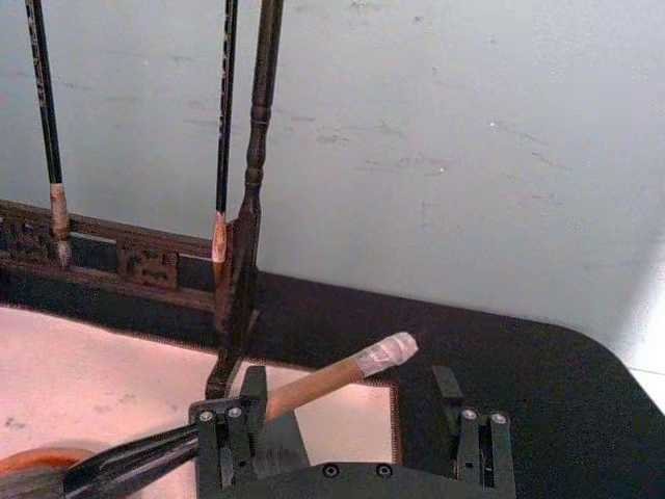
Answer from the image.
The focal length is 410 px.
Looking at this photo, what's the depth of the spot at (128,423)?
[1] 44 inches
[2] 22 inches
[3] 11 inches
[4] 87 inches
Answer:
3
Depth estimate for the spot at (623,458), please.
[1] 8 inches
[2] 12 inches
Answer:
2
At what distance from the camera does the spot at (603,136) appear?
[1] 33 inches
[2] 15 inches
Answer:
2
